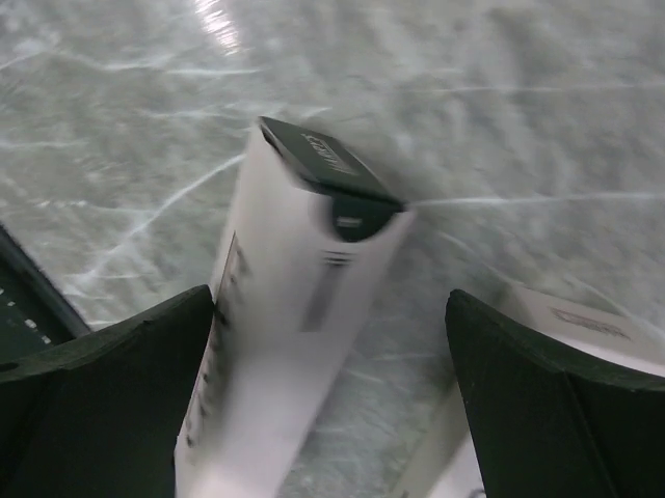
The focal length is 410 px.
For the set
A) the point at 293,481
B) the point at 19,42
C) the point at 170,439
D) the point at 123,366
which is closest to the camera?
the point at 123,366

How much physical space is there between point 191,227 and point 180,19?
77 millimetres

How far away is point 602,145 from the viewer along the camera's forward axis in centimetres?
14.6

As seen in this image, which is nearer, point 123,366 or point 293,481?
point 123,366

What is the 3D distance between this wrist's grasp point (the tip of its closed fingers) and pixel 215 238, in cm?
5.6

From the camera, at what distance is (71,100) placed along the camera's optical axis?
0.149 metres

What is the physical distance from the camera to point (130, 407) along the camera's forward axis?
0.094 meters

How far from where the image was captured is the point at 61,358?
0.269ft

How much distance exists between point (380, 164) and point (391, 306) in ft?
0.210

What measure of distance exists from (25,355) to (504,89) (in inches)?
9.82

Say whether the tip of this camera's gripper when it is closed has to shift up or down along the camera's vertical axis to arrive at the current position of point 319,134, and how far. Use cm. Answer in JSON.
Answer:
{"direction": "up", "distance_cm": 5.9}

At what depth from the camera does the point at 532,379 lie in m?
0.080

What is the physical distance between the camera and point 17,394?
2.44 inches

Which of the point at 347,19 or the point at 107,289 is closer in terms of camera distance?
the point at 347,19

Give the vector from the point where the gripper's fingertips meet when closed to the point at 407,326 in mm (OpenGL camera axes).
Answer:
(36, -18, -36)

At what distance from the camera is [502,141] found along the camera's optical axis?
5.80 inches

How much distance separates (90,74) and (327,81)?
85 mm

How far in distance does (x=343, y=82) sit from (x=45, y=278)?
0.161m

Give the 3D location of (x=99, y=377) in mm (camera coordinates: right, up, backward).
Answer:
(-49, -27, -82)

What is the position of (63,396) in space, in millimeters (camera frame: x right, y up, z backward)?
(-49, -27, -72)

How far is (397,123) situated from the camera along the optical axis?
14.6 centimetres

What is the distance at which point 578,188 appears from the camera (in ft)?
0.502

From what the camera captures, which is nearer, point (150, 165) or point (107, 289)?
point (150, 165)

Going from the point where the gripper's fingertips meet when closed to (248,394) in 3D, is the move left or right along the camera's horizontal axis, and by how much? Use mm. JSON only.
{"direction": "left", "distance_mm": 24}

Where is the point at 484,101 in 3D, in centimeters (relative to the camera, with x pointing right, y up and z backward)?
(5.0, 5.1, -14.1)

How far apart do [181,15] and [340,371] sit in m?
0.162

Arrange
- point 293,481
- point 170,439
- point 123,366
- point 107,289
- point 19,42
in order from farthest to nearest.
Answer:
point 293,481 → point 107,289 → point 19,42 → point 170,439 → point 123,366
